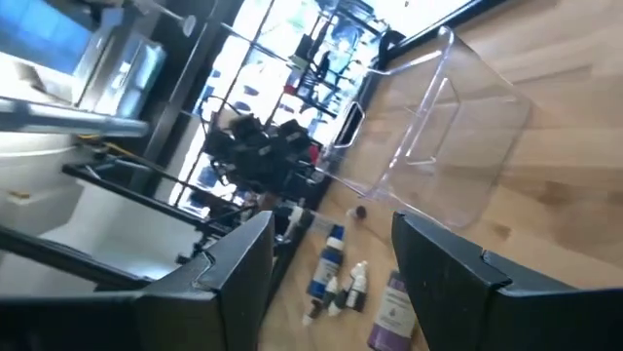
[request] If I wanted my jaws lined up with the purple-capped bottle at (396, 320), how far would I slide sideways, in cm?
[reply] Maybe 7.1 cm right.
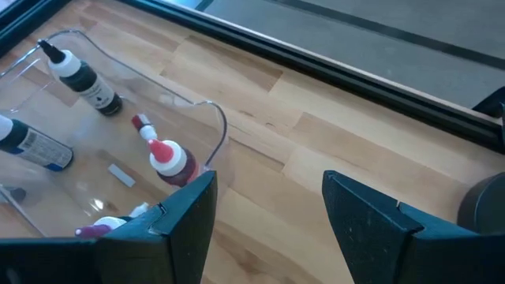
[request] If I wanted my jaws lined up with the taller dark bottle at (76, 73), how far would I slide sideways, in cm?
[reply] Maybe 20.9 cm left.
